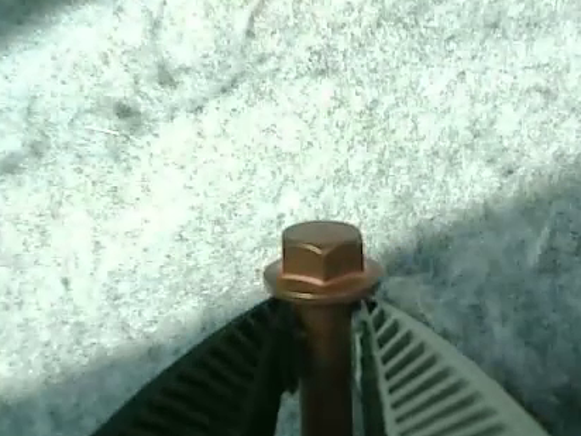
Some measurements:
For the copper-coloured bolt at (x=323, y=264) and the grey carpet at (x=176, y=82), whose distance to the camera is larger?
grey carpet
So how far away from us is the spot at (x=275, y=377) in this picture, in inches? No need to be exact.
4
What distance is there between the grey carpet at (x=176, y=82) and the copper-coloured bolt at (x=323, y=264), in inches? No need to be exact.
3
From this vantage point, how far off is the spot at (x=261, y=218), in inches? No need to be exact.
6
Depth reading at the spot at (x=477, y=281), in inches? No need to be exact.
6
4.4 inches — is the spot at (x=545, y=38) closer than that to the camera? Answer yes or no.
no
